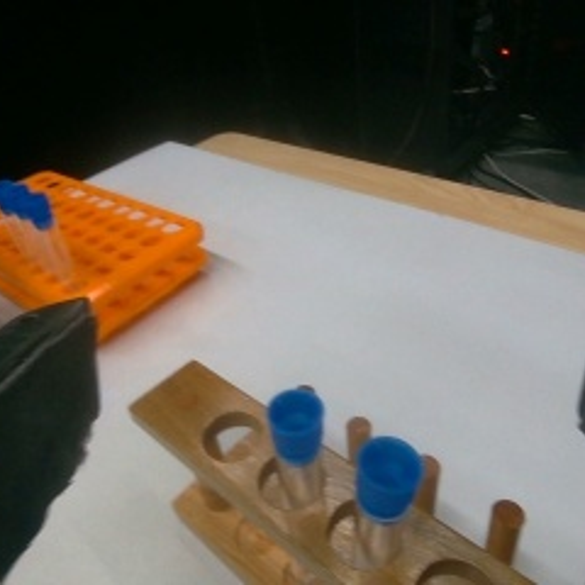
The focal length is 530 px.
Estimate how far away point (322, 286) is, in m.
0.40
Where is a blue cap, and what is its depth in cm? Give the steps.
Position in the image: (391, 469)
Opposite edges: (390, 437), (390, 522)
Apparent size = 522 - 437 = 85 px
True size ≈ 2.1 cm
Distance from the camera = focal length · true size / apparent size = 530 · 2.1 / 85 = 13.1 cm
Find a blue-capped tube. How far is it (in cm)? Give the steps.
Position in the image: (293, 408)
Opposite edges: (276, 448), (320, 448)
Apparent size = 320 - 276 = 44 px
True size ≈ 1.2 cm
Distance from the camera = focal length · true size / apparent size = 530 · 1.2 / 44 = 14.5 cm
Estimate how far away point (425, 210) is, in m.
0.47
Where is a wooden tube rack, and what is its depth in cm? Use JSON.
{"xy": [279, 542], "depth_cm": 16.7}
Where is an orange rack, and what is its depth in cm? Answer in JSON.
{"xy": [132, 242], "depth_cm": 39.9}
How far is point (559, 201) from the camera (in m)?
1.65
